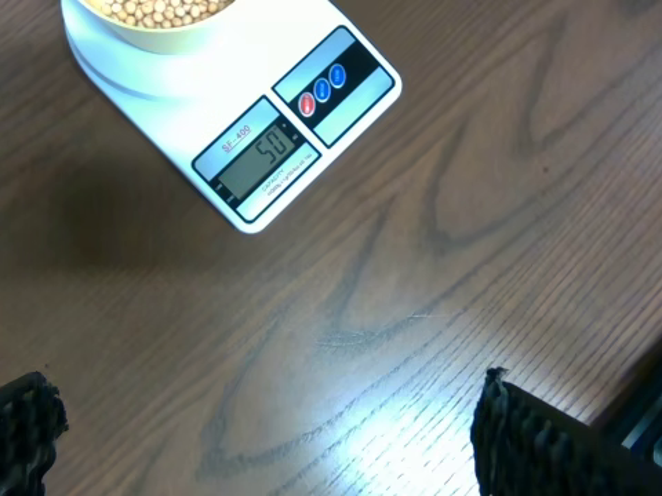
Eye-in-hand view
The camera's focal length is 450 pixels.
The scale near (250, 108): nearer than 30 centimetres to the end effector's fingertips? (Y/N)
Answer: Y
